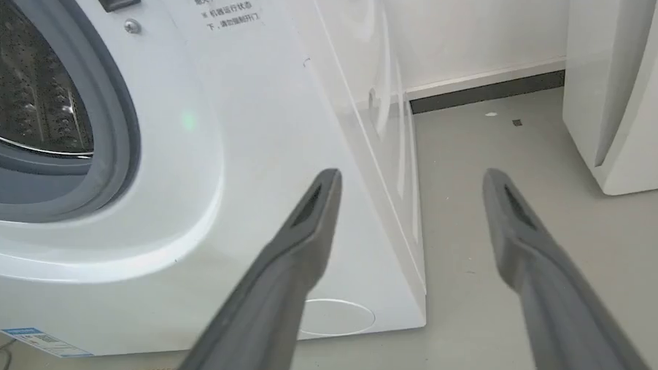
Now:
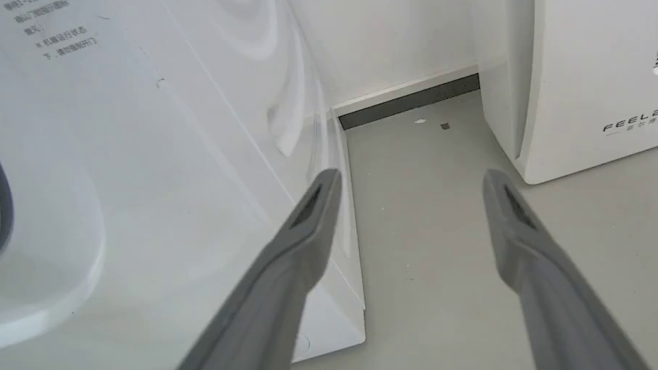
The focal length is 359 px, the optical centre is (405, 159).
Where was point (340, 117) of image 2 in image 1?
[411, 101]
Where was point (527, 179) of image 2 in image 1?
[605, 189]
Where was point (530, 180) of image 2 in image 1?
[609, 191]
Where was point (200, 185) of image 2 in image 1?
[317, 160]
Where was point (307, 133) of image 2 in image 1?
[392, 116]
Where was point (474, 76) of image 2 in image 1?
[555, 74]
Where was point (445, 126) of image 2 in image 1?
[517, 122]
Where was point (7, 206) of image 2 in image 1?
[136, 158]
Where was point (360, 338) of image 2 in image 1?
[422, 321]
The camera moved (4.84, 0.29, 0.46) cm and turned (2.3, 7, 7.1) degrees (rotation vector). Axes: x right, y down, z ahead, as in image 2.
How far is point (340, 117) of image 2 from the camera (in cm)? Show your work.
In image 1: (411, 101)
Lens distortion: small
With the camera's turn undone = (411, 101) rotated by (-2.3, -7, -7.1) degrees = (361, 118)
Parallax in x = 361 − 340 = 21 px
Pixels from centre = 361 − 405 = -44 px
Depth = (focal length × move right − pixels from centre × move ahead) / parallax = (359 × 4.84 − (-44) × 0.46) / 21 = (1737.56 − (-20.24)) / 21 = 1757.8 / 21 = 83.7 cm
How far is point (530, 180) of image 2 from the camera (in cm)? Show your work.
In image 1: (609, 191)
Lens distortion: small
With the camera's turn undone = (609, 191) rotated by (-2.3, -7, -7.1) degrees = (558, 182)
Parallax in x = 558 − 530 = 28 px
Pixels from centre = 558 − 405 = 153 px
Depth = (focal length × move right − pixels from centre × move ahead) / parallax = (359 × 4.84 − 153 × 0.46) / 28 = (1737.56 − 70.38) / 28 = 1667.18 / 28 = 59.5 cm
